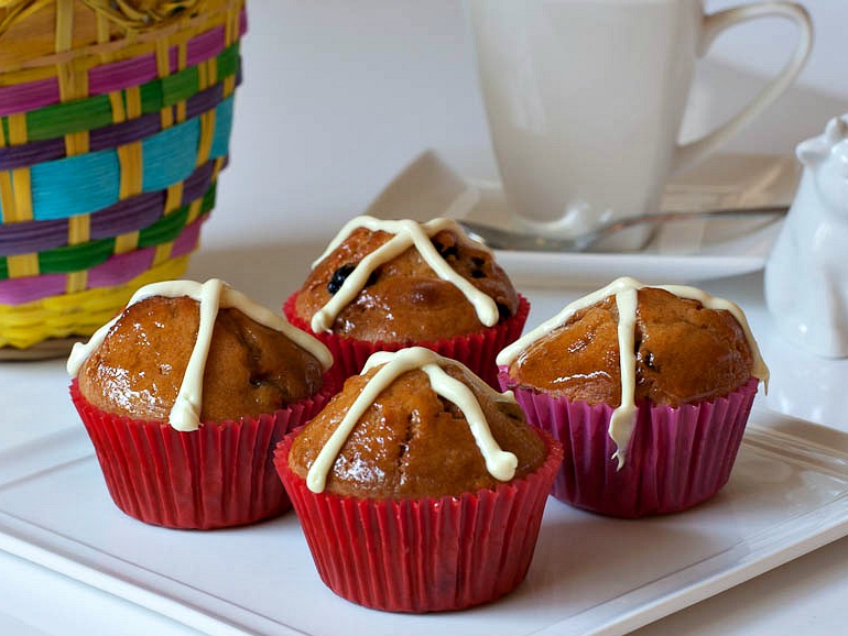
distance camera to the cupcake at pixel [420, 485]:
55.5 cm
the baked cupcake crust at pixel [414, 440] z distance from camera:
55.9 cm
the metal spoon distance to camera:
80.3 cm
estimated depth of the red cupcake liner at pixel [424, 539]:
55.6 cm
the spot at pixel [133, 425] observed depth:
59.9 cm
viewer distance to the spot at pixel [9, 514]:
61.1 cm
